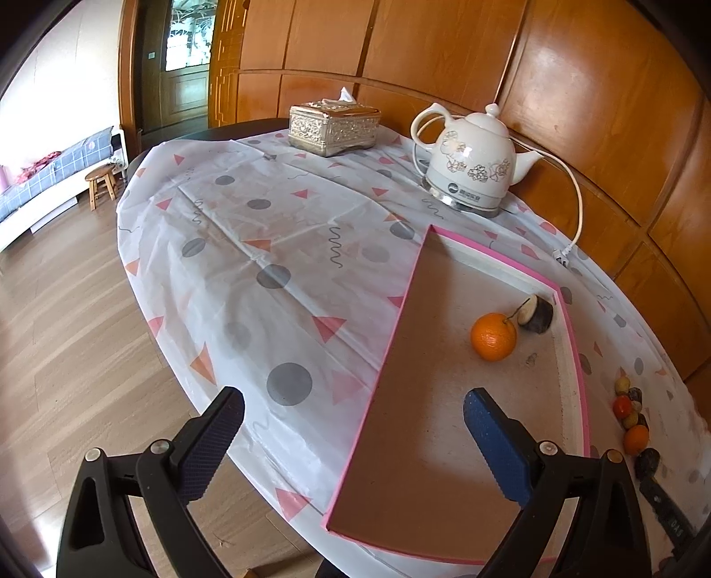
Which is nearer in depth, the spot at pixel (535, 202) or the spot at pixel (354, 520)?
the spot at pixel (354, 520)
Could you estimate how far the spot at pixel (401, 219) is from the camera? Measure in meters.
approximately 0.331 m
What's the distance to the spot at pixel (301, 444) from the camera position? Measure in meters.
approximately 0.155 m
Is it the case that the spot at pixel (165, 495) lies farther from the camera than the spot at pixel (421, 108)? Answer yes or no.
no
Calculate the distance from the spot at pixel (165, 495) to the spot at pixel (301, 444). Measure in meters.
approximately 0.120 m
